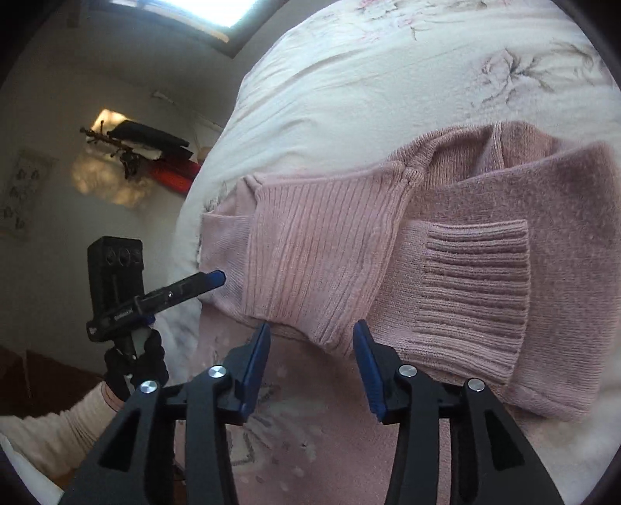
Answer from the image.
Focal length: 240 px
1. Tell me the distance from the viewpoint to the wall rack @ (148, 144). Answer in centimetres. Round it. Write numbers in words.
One hundred thirty-seven centimetres.
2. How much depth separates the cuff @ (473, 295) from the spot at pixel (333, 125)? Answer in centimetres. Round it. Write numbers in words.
Thirteen centimetres.
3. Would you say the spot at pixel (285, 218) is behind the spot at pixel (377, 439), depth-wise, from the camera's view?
Yes.
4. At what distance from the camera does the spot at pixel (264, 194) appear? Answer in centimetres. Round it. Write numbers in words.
Twenty-five centimetres.
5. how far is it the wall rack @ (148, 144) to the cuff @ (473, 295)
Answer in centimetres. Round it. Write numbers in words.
Two hundred ten centimetres.
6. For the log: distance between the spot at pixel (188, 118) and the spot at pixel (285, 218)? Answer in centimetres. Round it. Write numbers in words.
Two hundred forty-nine centimetres.
